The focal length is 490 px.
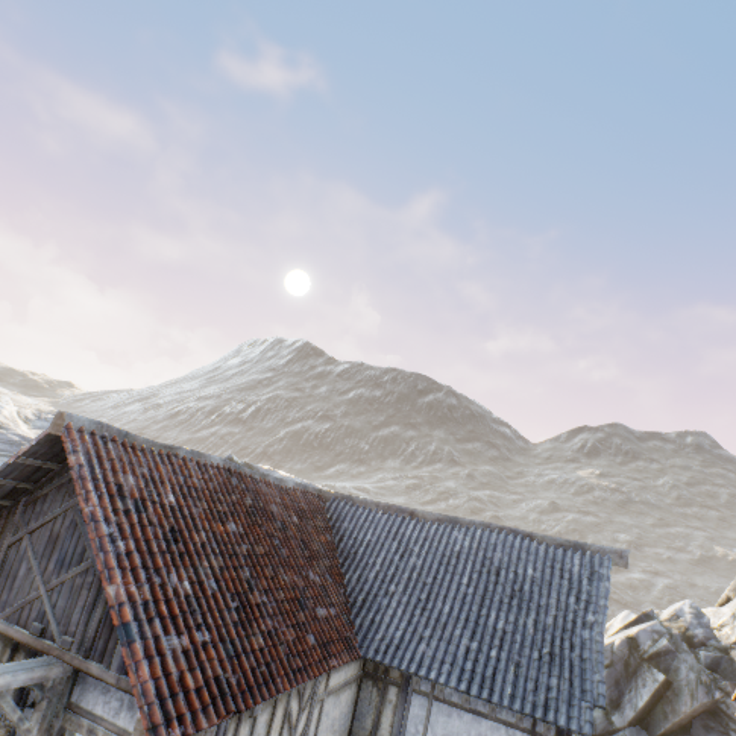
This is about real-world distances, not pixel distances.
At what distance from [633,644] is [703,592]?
156 ft

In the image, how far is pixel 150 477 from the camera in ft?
24.6

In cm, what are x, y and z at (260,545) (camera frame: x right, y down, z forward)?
(-196, 334, 869)

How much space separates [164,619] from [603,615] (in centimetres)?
812

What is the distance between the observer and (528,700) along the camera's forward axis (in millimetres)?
7959

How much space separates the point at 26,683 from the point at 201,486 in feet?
11.4

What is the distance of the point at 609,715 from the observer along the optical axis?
15196 millimetres

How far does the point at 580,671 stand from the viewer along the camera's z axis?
8249 mm

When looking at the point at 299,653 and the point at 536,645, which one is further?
the point at 536,645

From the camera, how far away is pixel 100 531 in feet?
19.2

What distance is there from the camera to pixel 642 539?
219 ft

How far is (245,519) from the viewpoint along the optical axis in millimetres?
8948

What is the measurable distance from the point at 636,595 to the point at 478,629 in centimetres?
5089

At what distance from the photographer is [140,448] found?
7.78m

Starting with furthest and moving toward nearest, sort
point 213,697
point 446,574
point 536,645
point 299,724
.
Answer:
1. point 446,574
2. point 536,645
3. point 299,724
4. point 213,697

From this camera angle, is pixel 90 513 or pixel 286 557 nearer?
pixel 90 513

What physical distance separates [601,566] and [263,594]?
726 cm

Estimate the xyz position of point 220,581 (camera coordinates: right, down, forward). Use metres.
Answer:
(-2.19, 3.27, 7.07)

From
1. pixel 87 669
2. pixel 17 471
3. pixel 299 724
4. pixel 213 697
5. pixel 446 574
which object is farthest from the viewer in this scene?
pixel 446 574

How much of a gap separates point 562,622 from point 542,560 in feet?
4.92

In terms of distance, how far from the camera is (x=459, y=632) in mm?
9271

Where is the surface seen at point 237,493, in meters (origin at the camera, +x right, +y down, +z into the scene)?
(-2.50, 2.53, 9.27)

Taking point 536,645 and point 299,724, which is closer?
point 299,724
